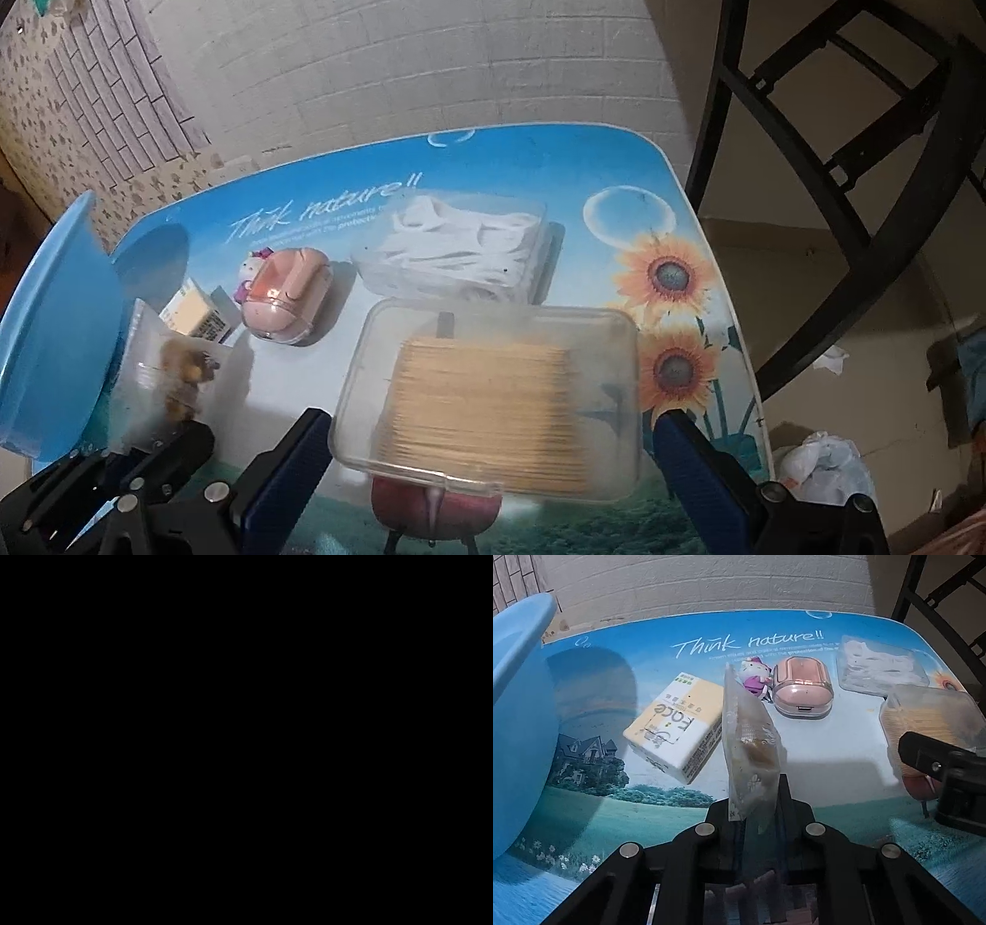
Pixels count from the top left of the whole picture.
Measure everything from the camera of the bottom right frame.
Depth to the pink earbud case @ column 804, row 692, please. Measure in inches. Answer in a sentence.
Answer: Along the camera's viewing axis, the pink earbud case @ column 804, row 692 is 6 inches out.
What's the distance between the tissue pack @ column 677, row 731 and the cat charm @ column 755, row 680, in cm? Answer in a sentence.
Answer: A string stretched from the tissue pack @ column 677, row 731 to the cat charm @ column 755, row 680 would measure 7 centimeters.
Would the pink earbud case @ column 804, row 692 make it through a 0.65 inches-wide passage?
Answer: no
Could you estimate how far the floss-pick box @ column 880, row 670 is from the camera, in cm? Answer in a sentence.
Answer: The distance between the lens and the floss-pick box @ column 880, row 670 is 19 centimeters.
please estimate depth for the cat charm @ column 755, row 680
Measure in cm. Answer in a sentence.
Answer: The estimated depth of the cat charm @ column 755, row 680 from the camera is 17 centimeters.
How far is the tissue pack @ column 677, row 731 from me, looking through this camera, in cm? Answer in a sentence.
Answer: In this image, the depth of the tissue pack @ column 677, row 731 is roughly 13 centimeters.
